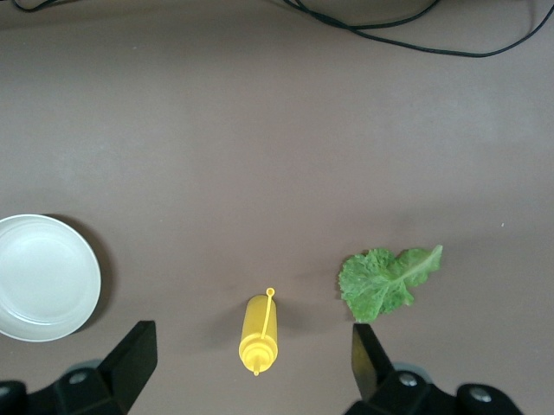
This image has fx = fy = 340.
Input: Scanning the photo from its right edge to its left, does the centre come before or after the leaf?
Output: After.
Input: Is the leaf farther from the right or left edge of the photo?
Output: Left.
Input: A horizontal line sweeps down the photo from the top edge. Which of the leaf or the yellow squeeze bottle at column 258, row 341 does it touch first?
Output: The leaf.
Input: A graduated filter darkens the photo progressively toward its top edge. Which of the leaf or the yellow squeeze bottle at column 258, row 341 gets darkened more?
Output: The leaf.
